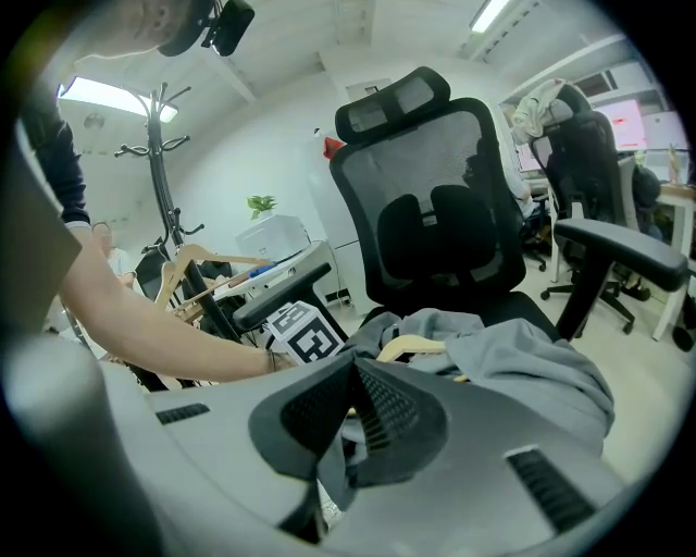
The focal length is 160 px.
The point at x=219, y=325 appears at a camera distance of 0.471 meters.
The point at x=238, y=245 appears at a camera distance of 0.826 meters.
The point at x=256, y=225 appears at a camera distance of 0.799 meters.
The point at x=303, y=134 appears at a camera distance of 1.343 meters.
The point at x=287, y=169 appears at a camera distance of 1.470 meters.
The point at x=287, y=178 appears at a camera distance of 1.506 meters.
